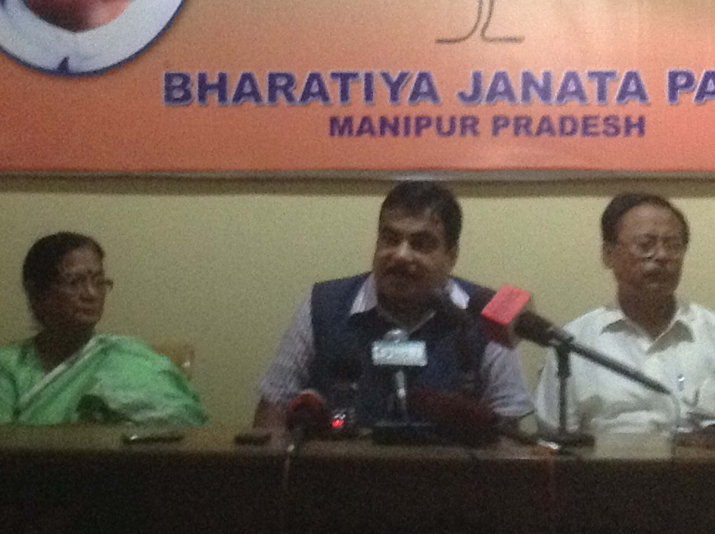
Estimate the distance between the camera and the black microphone at pixel (547, 334). Round it. About 2.2 m.
please estimate depth for the man's dark blue vest at pixel (371, 327)
Round it. About 2.7 m.
In three-dimensional space, how far apart are the microphone windscreen at pixel (504, 314) and the man speaking at microphone at pixel (397, 307)? Round it. About 0.5 m.
Tell me the distance from the camera to the man speaking at microphone at pixel (397, 307). Round it. About 2.7 m.
what is distance of the microphone windscreen at pixel (504, 314) to the camera
Round it. About 2.2 m.
What's the camera's distance to the eyeglasses at pixel (652, 244)? Round it. About 2.8 m.
Please determine how far apart the man's dark blue vest at pixel (371, 327) and the microphone stand at pixel (563, 402) are. Round it. About 0.5 m.
Depth check: which is nearer the camera, the spot at (35, 72) or the spot at (312, 420)? The spot at (312, 420).
